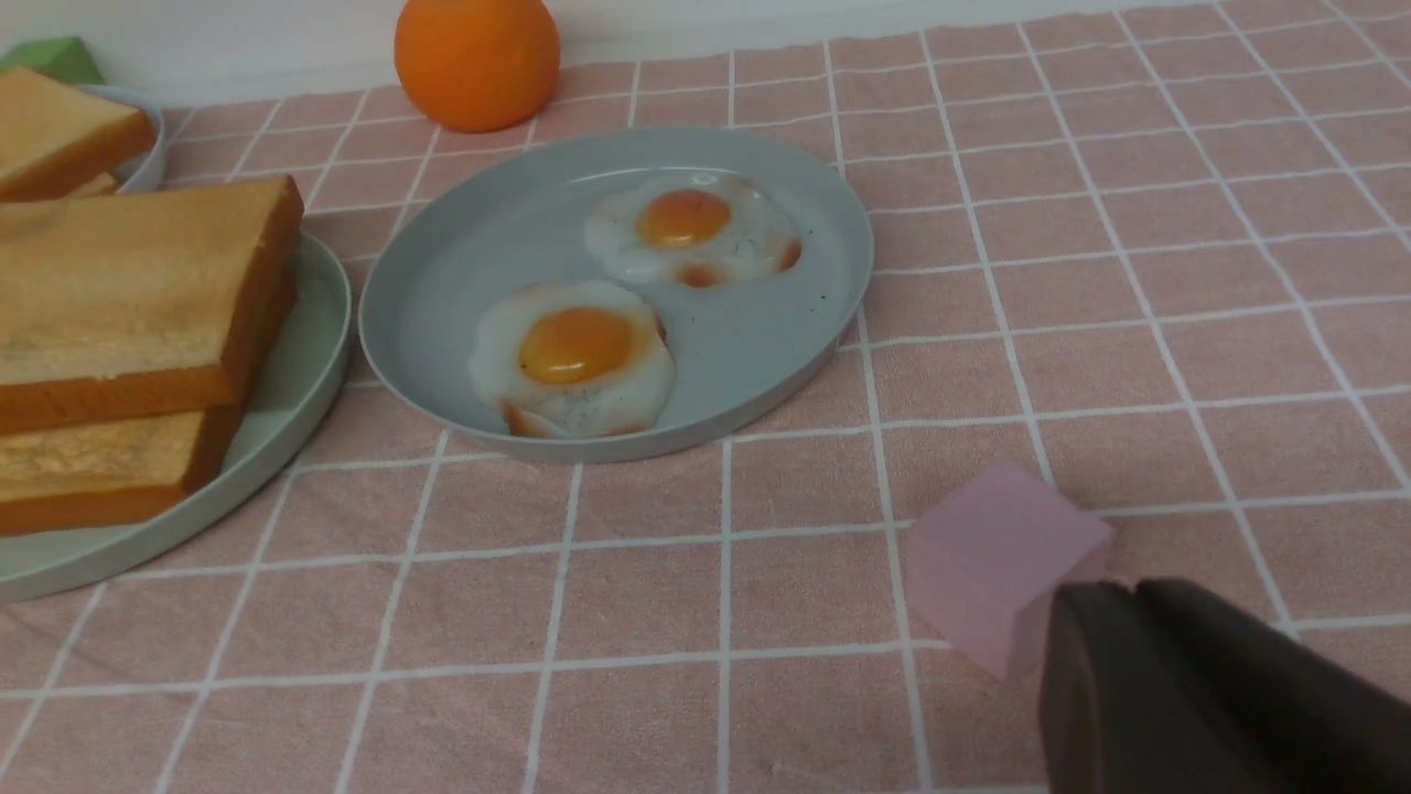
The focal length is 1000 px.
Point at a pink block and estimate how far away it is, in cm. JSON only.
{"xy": [998, 551], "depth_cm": 23.7}
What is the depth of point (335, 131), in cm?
50.1
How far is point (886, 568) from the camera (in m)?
0.279
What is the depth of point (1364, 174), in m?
0.385
